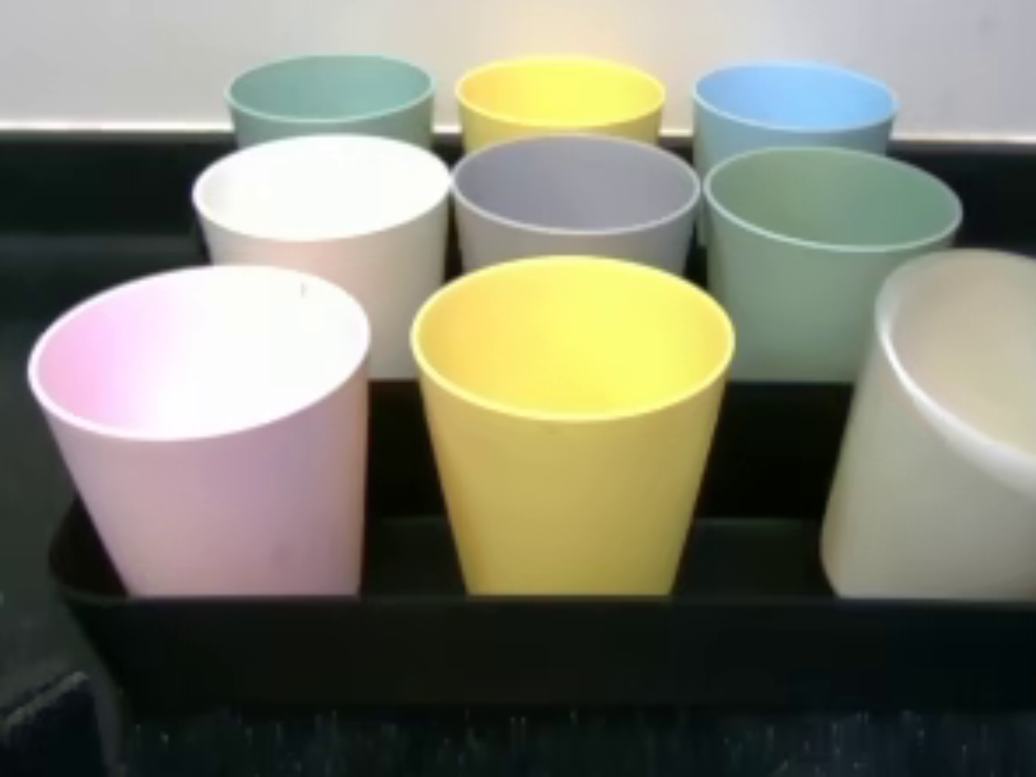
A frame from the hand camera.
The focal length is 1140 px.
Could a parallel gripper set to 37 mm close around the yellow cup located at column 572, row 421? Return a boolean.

False

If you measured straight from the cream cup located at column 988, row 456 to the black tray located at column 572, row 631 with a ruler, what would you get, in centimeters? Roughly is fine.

Estimated: 11 cm.

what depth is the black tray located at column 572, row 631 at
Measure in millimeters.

Looks like 277 mm.

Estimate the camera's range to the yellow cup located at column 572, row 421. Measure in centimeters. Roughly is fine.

25 cm.

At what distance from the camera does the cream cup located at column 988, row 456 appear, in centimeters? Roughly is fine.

Roughly 26 cm from the viewpoint.

